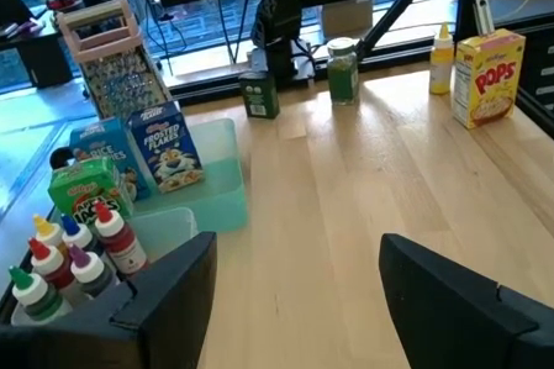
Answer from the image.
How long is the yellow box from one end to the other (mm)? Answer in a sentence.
The estimated length of the yellow box is 129 mm.

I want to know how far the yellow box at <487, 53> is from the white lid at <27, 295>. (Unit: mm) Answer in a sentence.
The vector from the yellow box at <487, 53> to the white lid at <27, 295> has a length of 611 mm.

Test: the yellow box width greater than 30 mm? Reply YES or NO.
YES.

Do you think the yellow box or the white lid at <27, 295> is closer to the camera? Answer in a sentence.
Of the yellow box and the white lid at <27, 295>, nearest the camera position is the white lid.

